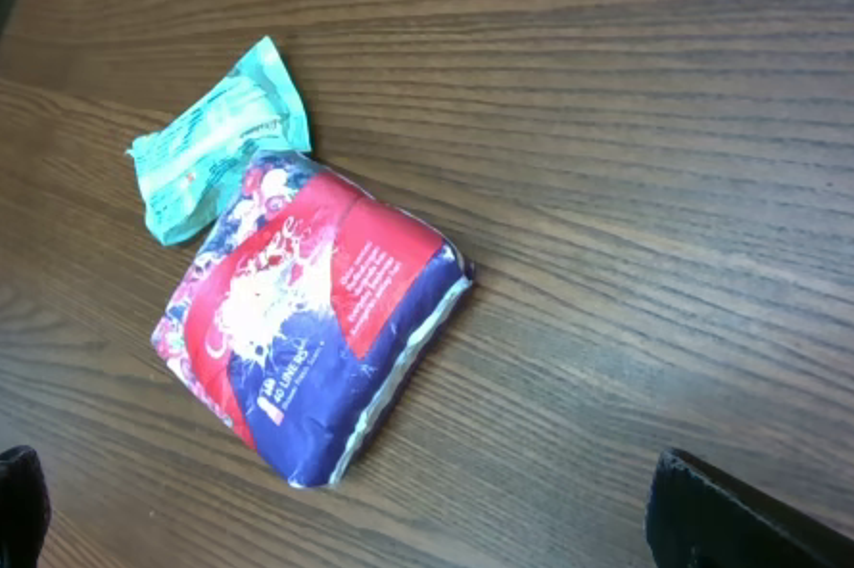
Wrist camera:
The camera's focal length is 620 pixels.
(1) Would shifting the gripper slightly leftward, as seen by the camera, bring it nearer to the green packet seen at x=248, y=116?
(A) yes
(B) no
Solution: (A) yes
(2) Suppose a robot must pull the green packet seen at x=248, y=116, not push it, so it ends up further off-centre in the image. Which side of the green packet seen at x=248, y=116 should the gripper hold, right or left?
(A) right
(B) left
Solution: (B) left
